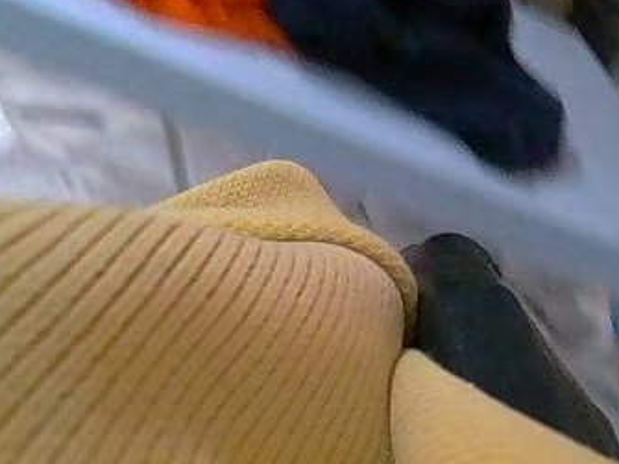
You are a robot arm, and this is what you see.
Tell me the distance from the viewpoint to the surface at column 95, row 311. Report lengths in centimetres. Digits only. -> 7.0
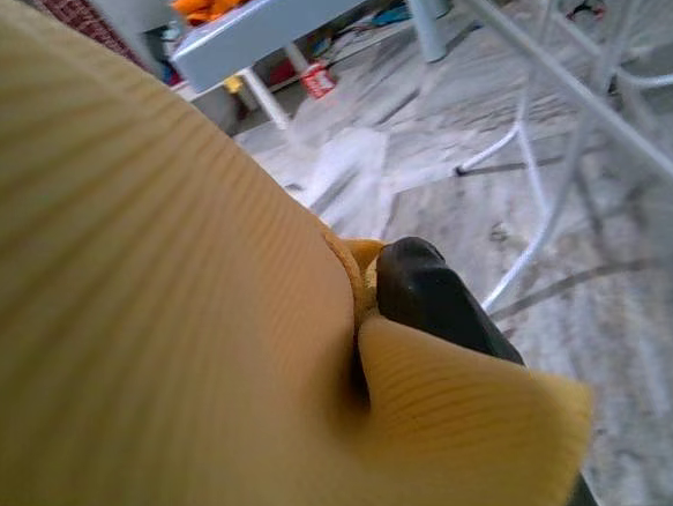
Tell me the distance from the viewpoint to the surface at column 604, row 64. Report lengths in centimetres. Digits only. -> 62.2
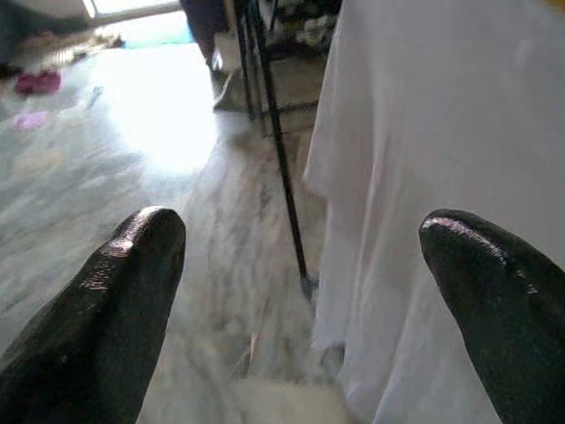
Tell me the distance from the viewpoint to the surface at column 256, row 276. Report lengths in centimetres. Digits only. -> 97.2
